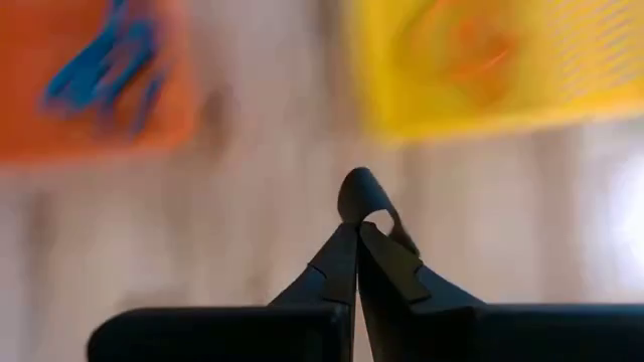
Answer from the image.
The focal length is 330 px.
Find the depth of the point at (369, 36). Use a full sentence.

In camera coordinates, the point at (369, 36) has a depth of 20.3 cm.

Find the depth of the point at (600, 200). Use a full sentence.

In camera coordinates, the point at (600, 200) has a depth of 21.6 cm.

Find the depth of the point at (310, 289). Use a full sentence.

In camera coordinates, the point at (310, 289) has a depth of 6.2 cm.

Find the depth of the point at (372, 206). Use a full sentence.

In camera coordinates, the point at (372, 206) has a depth of 10.5 cm.

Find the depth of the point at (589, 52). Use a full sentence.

In camera coordinates, the point at (589, 52) has a depth of 18.7 cm.

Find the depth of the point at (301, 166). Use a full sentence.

In camera coordinates, the point at (301, 166) has a depth of 19.9 cm.

